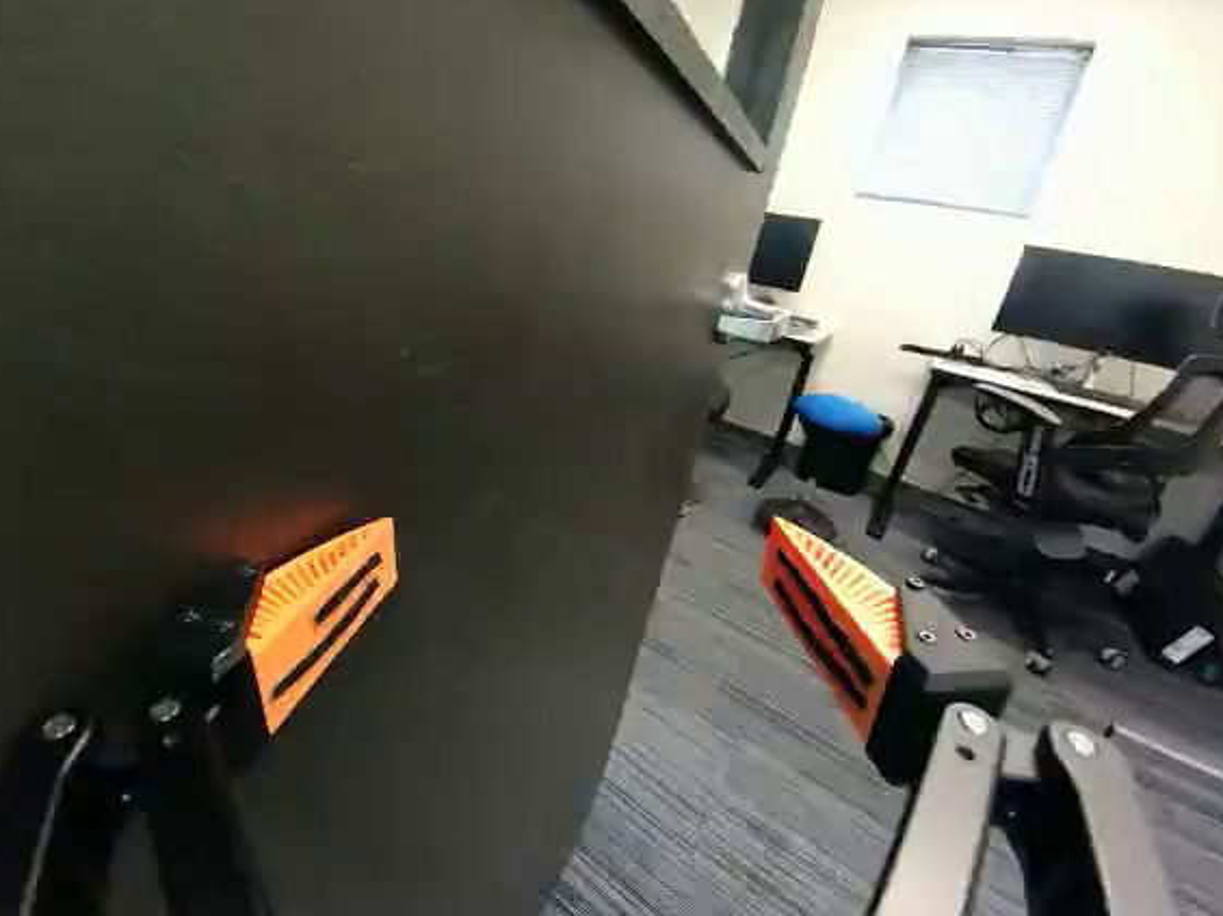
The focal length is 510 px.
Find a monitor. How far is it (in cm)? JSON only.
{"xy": [1137, 310], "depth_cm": 192.2}
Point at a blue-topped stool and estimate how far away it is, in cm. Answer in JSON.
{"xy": [830, 429], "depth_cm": 190.9}
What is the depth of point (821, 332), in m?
2.614
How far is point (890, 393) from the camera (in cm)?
266.0
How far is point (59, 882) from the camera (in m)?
0.081
